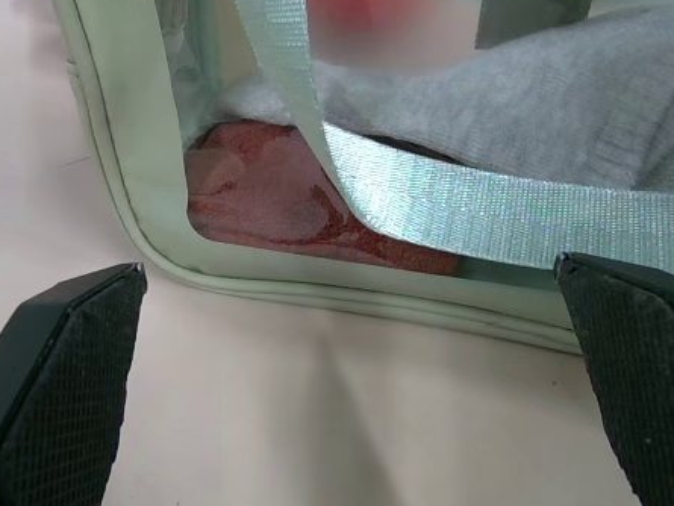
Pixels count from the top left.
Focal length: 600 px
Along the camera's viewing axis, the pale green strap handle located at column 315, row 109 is 13.1 centimeters out.
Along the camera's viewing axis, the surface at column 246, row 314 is 19.0 centimeters out.
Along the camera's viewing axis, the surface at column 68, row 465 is 6.8 centimeters out.
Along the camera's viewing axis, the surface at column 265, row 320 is 18.8 centimeters out.
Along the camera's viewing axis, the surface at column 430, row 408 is 16.6 centimeters out.
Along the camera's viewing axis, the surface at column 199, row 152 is 19.5 centimeters out.
